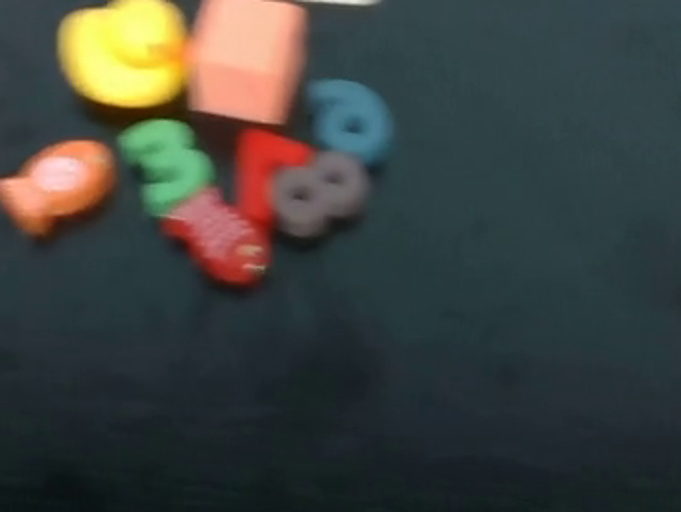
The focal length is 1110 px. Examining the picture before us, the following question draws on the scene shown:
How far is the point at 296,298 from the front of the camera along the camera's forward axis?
344 millimetres

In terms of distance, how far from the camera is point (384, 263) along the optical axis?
35.1 centimetres

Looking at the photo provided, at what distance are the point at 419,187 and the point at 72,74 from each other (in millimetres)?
124

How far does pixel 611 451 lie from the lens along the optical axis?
1.075 feet

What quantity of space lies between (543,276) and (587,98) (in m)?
0.072

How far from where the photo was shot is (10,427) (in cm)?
32.2

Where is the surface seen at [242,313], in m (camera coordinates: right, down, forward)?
(-0.030, 0.018, 0.341)

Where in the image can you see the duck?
(128, 47)

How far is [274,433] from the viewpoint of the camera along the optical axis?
1.064 ft

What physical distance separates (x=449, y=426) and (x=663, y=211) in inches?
4.12

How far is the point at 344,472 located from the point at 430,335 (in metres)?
0.050

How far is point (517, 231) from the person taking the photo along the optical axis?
1.178 feet

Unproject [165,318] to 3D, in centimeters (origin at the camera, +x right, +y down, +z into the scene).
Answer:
(-5.3, 1.9, 33.9)

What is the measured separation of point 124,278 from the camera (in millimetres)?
344

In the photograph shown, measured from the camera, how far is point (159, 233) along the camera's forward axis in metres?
0.352
